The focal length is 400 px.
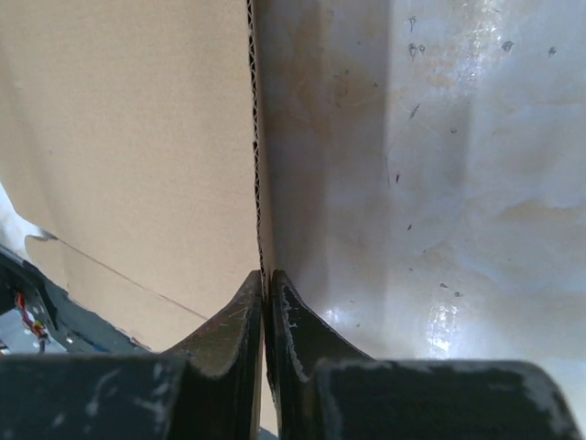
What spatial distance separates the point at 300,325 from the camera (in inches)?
3.59

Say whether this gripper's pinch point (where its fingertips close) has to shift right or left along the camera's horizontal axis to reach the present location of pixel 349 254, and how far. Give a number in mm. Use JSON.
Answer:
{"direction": "right", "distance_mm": 32}

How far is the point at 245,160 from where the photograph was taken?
17.1 centimetres

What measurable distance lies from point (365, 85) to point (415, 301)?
0.083 meters

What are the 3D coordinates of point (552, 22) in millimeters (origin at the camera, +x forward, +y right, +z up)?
(96, 62, 47)

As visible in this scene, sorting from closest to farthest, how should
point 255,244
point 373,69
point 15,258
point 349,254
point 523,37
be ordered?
point 523,37 → point 373,69 → point 349,254 → point 255,244 → point 15,258

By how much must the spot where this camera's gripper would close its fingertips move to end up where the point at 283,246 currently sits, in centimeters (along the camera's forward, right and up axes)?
(3.5, 0.4, 0.9)

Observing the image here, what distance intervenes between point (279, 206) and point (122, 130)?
4.13 inches

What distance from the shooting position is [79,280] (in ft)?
1.133

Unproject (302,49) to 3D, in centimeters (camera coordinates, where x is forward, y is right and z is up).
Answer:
(13.6, 0.3, 5.9)

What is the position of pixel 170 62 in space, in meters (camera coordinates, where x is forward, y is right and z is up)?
(0.171, -0.054, 0.069)

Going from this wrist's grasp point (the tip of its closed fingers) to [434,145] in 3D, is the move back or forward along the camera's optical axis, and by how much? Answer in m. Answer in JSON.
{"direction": "back", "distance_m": 0.024}

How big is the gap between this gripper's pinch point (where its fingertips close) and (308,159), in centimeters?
4.8

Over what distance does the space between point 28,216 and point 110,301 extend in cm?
11.6

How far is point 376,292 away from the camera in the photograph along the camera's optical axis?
164mm

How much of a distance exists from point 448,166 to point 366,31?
4.9 cm

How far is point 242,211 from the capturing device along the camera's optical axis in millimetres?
185

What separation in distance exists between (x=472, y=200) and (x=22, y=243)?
46.6cm

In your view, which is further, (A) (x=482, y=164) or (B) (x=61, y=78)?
(B) (x=61, y=78)

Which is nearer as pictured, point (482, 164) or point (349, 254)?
point (482, 164)

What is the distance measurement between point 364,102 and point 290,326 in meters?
0.080

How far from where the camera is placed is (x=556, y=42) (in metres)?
0.098

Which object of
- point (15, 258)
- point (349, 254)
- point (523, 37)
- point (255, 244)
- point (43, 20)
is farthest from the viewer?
point (15, 258)

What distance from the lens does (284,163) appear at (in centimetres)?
16.3

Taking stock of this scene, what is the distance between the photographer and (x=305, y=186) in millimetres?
162

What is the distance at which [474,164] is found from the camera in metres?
0.121

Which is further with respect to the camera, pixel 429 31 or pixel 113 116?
pixel 113 116
